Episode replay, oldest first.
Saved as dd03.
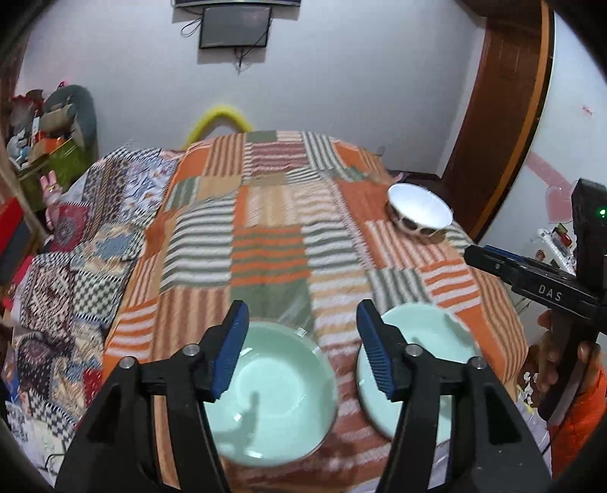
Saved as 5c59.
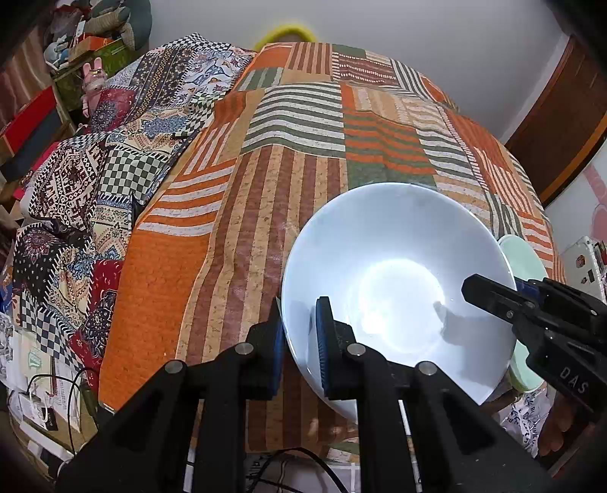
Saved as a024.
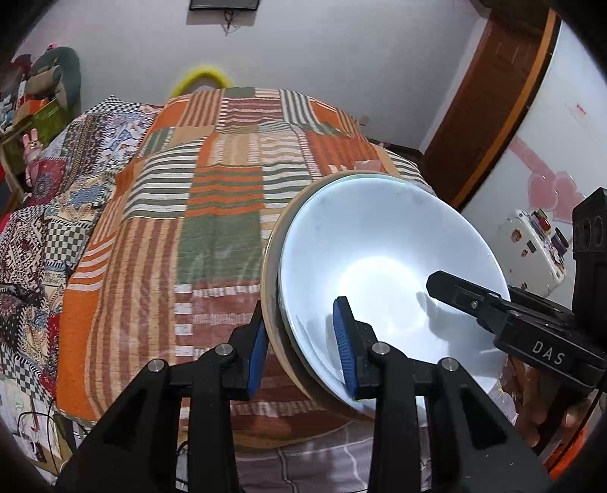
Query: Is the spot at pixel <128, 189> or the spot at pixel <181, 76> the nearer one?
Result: The spot at pixel <128, 189> is closest.
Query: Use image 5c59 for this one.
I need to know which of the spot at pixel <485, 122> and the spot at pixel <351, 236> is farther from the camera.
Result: The spot at pixel <485, 122> is farther.
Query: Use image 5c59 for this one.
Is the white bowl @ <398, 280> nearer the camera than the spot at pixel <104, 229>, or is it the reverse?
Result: Pretty sure it's the white bowl @ <398, 280>.
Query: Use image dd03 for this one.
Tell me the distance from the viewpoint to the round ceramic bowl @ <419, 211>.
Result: Somewhere near 469 millimetres.
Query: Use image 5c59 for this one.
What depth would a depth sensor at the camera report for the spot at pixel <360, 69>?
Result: Maybe 521 millimetres.
